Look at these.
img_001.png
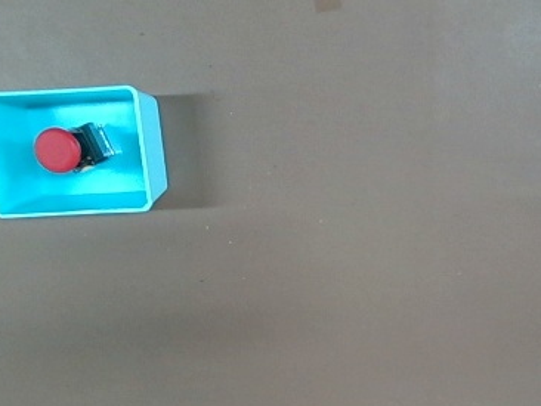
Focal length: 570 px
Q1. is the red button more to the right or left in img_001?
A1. Left

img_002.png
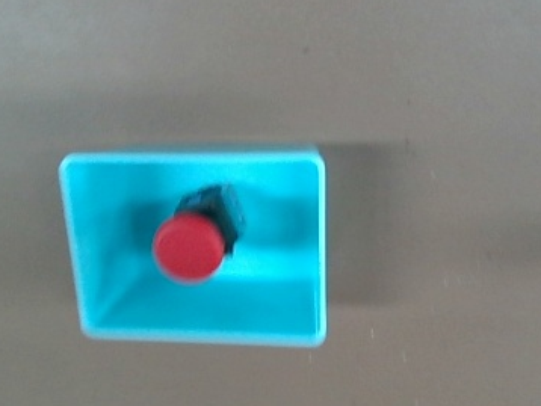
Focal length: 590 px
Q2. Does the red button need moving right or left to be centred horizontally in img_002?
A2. Right

